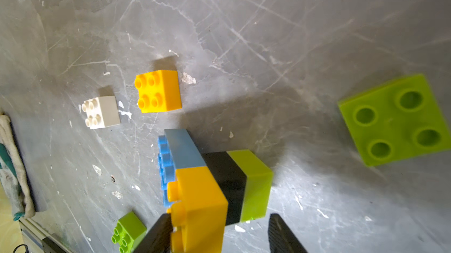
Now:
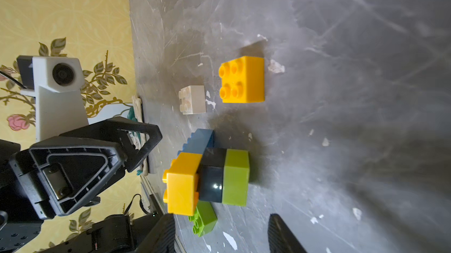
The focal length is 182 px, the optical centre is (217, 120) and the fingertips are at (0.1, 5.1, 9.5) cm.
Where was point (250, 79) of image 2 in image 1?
[168, 90]
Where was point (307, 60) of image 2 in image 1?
[212, 75]
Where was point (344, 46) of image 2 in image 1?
[234, 66]
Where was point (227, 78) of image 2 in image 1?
[144, 89]
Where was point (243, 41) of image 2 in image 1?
[155, 54]
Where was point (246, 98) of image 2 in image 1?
[166, 107]
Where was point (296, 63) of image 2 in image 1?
[204, 76]
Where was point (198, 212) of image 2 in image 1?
[124, 229]
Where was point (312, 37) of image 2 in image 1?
[213, 58]
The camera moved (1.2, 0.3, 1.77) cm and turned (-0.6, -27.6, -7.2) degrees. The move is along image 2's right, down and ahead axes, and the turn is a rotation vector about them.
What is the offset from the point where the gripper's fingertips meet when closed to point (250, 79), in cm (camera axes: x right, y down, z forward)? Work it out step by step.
In image 1: (168, 90)
Lens distortion: small, but non-square pixels can throw off triangulation
Depth: about 13.5 cm
Right of the camera: about 2.4 cm
Down from the camera: about -2.8 cm
Offset = (right, down, depth) - fingertips = (2.4, -2.8, 13.5) - (0.1, 5.1, 9.5) = (2.3, -7.9, 4.0) cm
Between the fingers? no
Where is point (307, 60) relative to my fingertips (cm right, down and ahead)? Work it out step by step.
In image 1: (212, 75)
Lens distortion: small
Corrected for the turn = (212, 75) rotated by (0.6, 27.6, 7.2) degrees = (313, 73)
Disparity in y = 73 - 60 = 13 px
Pixels from centre = 73 - 120 = -47 px
Depth = (focal length * move down - pixels from centre * move ahead) / disparity = (182 * 0.3 - (-47) * 1.77) / 13 = (54.6 - (-83.19)) / 13 = 137.79 / 13 = 10.6 cm
Right of the camera: about 5.2 cm
Down from the camera: about -3.3 cm
Offset = (right, down, depth) - fingertips = (5.2, -3.3, 10.6) - (0.1, 5.1, 9.5) = (5.1, -8.4, 1.1) cm
Between the fingers? no
